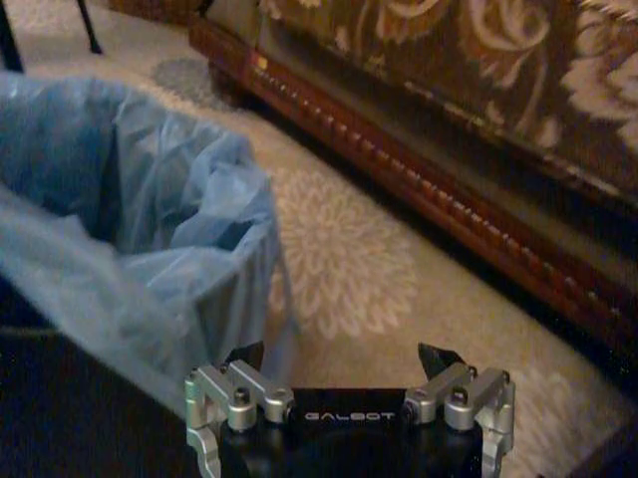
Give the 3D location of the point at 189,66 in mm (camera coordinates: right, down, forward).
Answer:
(-467, -475, 1133)

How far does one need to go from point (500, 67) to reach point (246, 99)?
2.592ft

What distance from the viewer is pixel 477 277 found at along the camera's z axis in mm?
780

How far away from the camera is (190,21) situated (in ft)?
3.216

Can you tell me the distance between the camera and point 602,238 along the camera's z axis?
1.896 feet

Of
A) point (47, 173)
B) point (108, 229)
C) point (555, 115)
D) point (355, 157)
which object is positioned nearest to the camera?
point (47, 173)

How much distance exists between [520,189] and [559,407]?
311 mm

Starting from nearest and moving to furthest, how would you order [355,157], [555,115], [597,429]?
[555,115] → [597,429] → [355,157]

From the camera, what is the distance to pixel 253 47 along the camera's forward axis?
886 mm

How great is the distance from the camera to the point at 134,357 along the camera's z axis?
165 mm

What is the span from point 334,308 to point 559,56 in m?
0.465

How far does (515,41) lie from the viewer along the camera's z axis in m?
0.507

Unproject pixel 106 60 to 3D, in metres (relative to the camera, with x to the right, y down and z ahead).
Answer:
(-0.668, -0.430, 0.989)

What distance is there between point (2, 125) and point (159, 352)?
185mm

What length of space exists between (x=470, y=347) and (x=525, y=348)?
0.142 meters

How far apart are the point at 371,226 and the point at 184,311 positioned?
2.156 ft

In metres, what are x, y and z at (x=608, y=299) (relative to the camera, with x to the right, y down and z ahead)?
(0.527, 0.074, 0.592)

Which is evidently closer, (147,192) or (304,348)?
(147,192)

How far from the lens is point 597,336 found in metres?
0.614

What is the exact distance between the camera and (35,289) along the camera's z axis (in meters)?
0.159

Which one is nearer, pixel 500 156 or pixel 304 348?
pixel 304 348

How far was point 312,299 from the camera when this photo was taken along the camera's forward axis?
1.964ft

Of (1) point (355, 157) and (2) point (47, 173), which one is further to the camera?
(1) point (355, 157)
